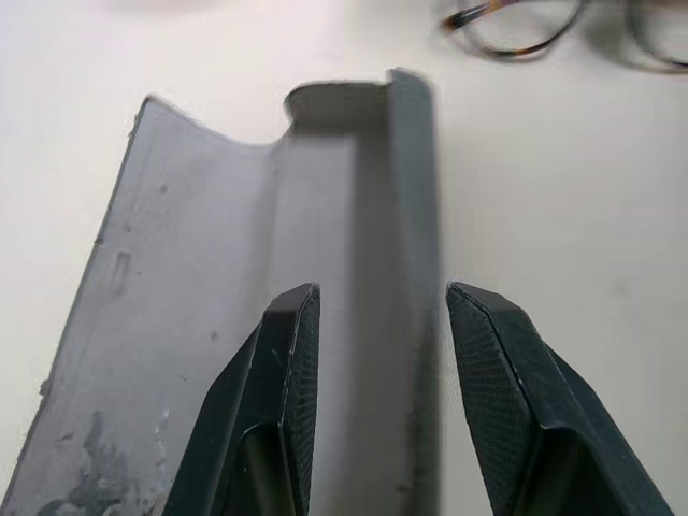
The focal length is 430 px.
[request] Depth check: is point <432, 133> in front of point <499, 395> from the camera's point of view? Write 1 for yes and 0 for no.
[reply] 0
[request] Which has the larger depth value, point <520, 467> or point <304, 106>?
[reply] Point <304, 106>
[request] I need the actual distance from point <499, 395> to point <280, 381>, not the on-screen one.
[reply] 1.4 inches
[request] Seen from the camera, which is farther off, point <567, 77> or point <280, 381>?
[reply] Point <567, 77>
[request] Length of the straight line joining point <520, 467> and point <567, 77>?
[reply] 6.4 inches
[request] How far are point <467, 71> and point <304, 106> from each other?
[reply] 2.9 inches
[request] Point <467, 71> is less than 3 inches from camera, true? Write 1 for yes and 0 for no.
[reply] 0
